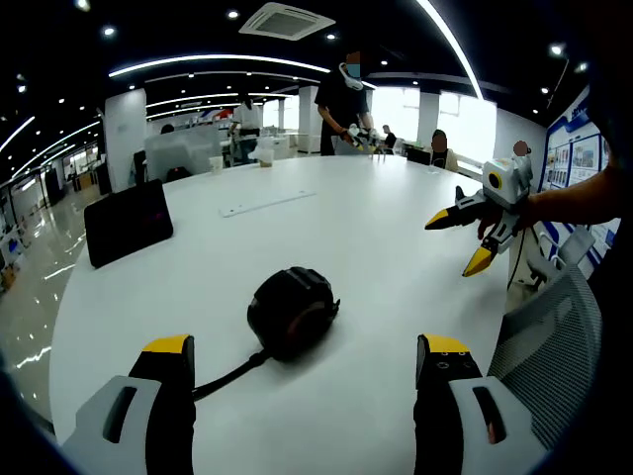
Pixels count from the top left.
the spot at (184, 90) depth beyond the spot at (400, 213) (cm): 354.6
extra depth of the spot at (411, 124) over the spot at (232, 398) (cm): 440.0
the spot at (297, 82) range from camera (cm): 514.1
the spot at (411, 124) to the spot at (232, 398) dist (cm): 622.2
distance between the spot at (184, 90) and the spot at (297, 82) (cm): 351.3
